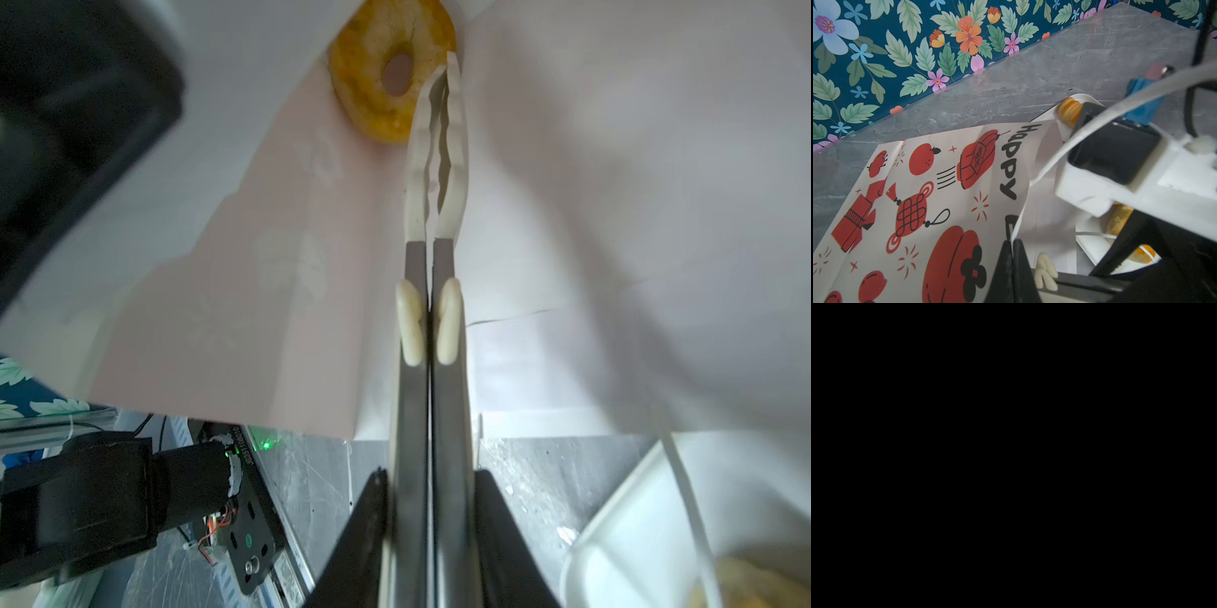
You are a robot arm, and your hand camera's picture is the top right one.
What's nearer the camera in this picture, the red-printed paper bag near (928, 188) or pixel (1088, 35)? The red-printed paper bag near (928, 188).
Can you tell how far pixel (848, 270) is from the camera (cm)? 17.3 cm.
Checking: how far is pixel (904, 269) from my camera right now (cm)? 15.0 cm.
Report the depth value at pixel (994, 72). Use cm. 47.5 cm.
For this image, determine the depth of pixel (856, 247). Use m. 0.185 m.
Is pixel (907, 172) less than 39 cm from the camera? Yes.
